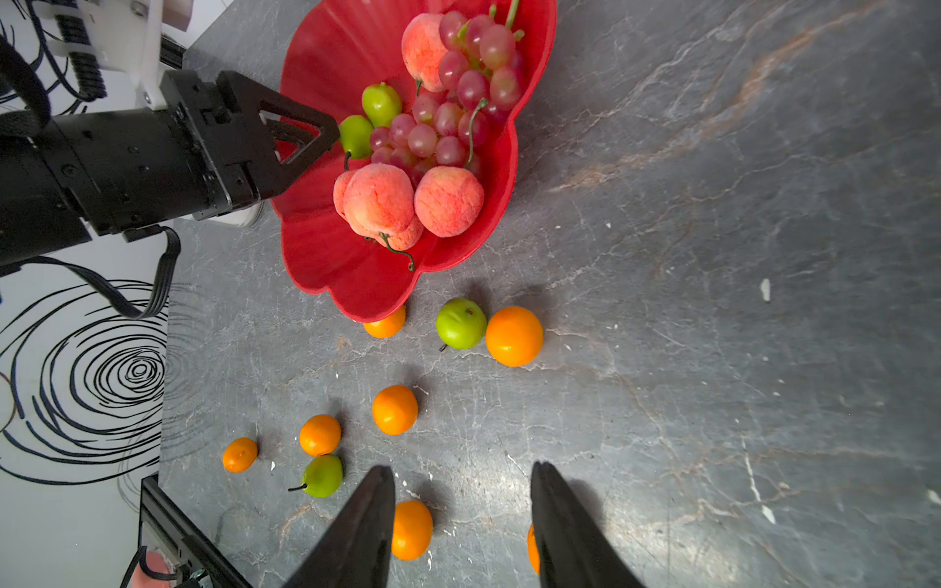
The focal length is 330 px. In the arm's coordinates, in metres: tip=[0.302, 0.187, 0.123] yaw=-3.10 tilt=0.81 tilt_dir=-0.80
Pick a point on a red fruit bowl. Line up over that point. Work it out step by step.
Red fruit bowl: pixel (344, 52)
Spot straight below the gripper: (569, 403)
Gap right in the picture ~ -0.164 m
Gap up in the picture ~ 0.255 m
Picture right, in the arm's axes = (cos(yaw), sin(yaw)) = (cos(-3.10), sin(-3.10)) = (-0.999, -0.042)
Picture up, in the arm's axes = (-sin(yaw), cos(yaw)) = (0.042, -0.999)
Move = gap right * picture right + gap up * picture up = -0.164 * (-0.999, -0.042) + 0.255 * (0.042, -0.999) = (0.175, -0.248) m
New position = tip + move = (0.302, 0.187) + (0.175, -0.248) = (0.477, -0.061) m
Distance to move = sqrt(0.175**2 + (-0.248)**2) = 0.304 m
Lined up before the move (within 0.02 m)? 0.304 >= 0.02, so no
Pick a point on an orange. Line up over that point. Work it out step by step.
Orange: pixel (514, 329)
Spot straight below the gripper: (569, 403)
Gap right in the picture ~ -0.020 m
Gap up in the picture ~ 0.040 m
Picture right, in the arm's axes = (cos(yaw), sin(yaw)) = (cos(-3.10), sin(-3.10)) = (-0.999, -0.042)
Picture up, in the arm's axes = (-sin(yaw), cos(yaw)) = (0.042, -0.999)
Move = gap right * picture right + gap up * picture up = -0.020 * (-0.999, -0.042) + 0.040 * (0.042, -0.999) = (0.022, -0.039) m
New position = tip + move = (0.302, 0.187) + (0.022, -0.039) = (0.324, 0.148) m
Distance to move = sqrt(0.022**2 + (-0.039)**2) = 0.045 m
Lined up before the move (within 0.02 m)? 0.045 >= 0.02, so no
